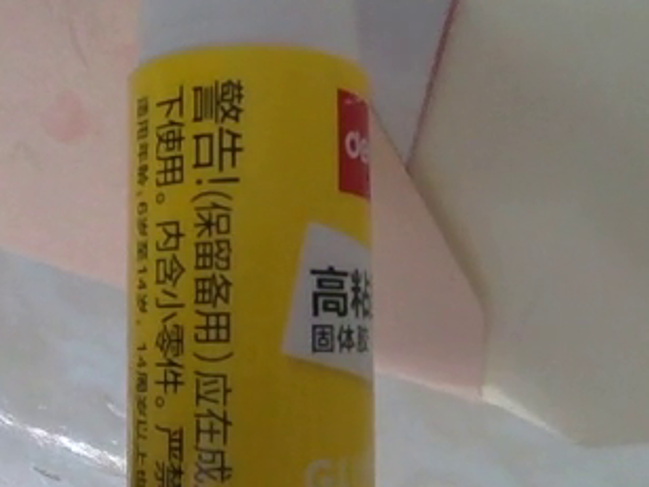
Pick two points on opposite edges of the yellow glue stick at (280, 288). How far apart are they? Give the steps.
Physical size: about 2.3 cm
Edges: (128, 292), (368, 287)
Size in pixels = sqrt((368 - 128)^2 + (292 - 287)^2) = 240 px
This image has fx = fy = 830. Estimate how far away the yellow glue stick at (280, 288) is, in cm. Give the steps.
Depth = focal length * physical size / size in pixels = 830 * 2.3 / 240 = 8.0 cm
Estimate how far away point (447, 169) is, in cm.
10.9
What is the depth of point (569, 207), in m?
0.106
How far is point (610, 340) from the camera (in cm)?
11.8
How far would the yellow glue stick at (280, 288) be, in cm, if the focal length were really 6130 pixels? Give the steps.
Depth = focal length * physical size / size in pixels = 6130 * 2.3 / 240 = 58.7 cm
